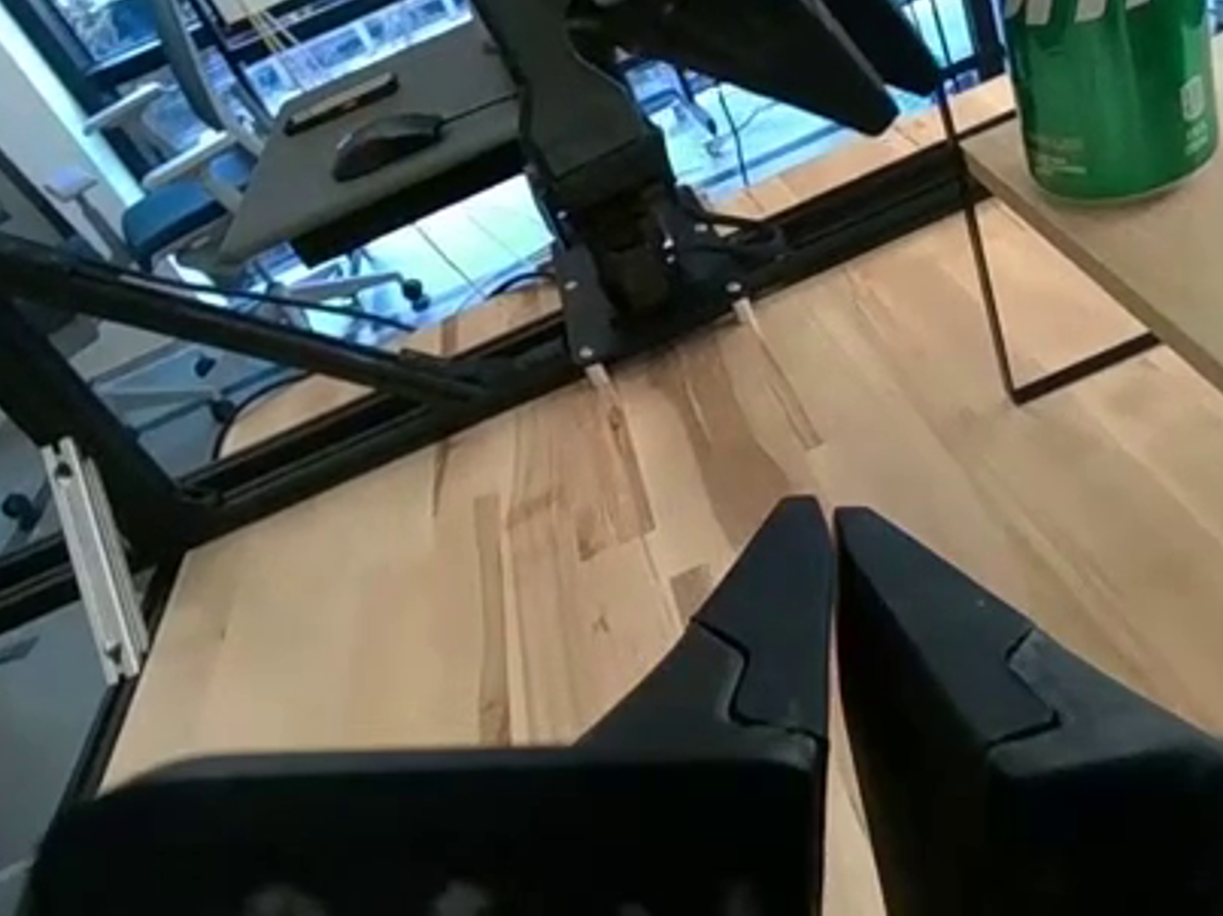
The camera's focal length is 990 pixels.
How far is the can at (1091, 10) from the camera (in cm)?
31.2
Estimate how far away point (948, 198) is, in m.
0.69
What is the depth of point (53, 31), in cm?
303.1
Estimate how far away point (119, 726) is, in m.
0.54
